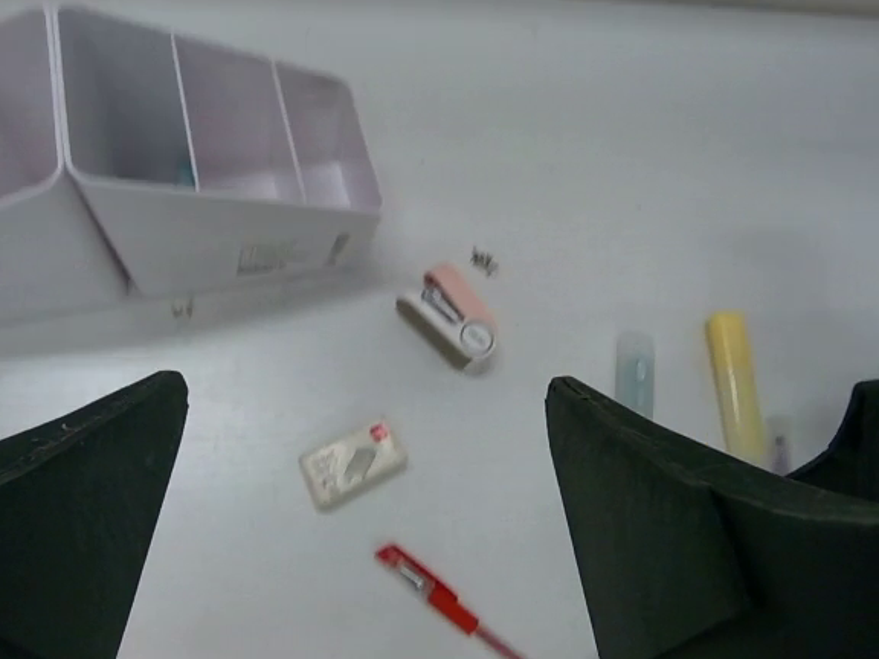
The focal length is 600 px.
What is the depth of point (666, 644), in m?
0.086
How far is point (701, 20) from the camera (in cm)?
54.4
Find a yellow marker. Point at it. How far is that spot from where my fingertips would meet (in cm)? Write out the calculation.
Where the fingertips would meet: pixel (362, 385), depth ~ 14.9 cm
Yellow marker: pixel (728, 342), depth ~ 40.2 cm
Forward = object depth - fingertip depth = 40.2 - 14.9 = 25.3 cm
Right of the fingertips ~ 23.9 cm
Down from the fingertips ~ 0.0 cm
Total distance = sqrt(forward**2 + right**2 + down**2) = sqrt(25.3**2 + 23.9**2 + 0.0**2) = 34.8 cm
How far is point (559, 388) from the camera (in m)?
0.140
